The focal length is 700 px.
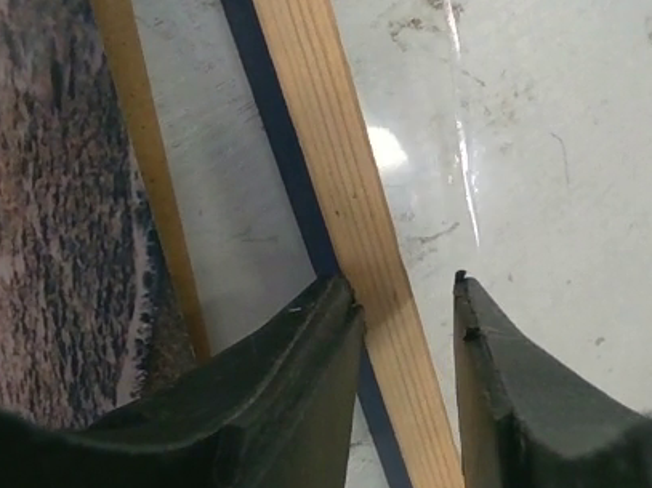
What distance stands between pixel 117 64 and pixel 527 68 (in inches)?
4.13

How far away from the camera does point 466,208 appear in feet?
0.604

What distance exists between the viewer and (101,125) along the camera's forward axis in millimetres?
132

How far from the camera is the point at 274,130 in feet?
0.504

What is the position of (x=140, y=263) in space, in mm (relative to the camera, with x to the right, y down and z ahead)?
(-36, 4, 143)

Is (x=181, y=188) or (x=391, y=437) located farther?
(x=391, y=437)

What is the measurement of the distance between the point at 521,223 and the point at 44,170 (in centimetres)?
12.4

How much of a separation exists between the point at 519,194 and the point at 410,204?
0.037 metres

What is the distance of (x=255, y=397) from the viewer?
3.29 inches

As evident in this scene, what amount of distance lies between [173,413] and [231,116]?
0.084 m

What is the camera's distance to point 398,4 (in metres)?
0.158

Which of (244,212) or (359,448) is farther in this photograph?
(359,448)

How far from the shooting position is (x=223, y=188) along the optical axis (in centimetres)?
15.3

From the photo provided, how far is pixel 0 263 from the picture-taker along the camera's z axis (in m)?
0.133

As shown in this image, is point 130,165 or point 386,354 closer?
point 130,165

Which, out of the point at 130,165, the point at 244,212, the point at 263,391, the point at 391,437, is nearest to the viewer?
the point at 263,391

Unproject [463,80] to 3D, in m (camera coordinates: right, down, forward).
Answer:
(0.035, -0.042, 0.172)

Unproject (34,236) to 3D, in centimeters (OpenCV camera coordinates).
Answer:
(-5.2, -0.2, 13.4)

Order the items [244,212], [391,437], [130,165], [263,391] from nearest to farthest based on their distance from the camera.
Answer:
[263,391]
[130,165]
[244,212]
[391,437]

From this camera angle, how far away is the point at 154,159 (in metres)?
0.140

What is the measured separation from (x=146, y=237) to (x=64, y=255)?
0.015 m

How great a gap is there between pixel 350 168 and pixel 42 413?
3.03 inches

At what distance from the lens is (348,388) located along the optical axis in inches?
5.31
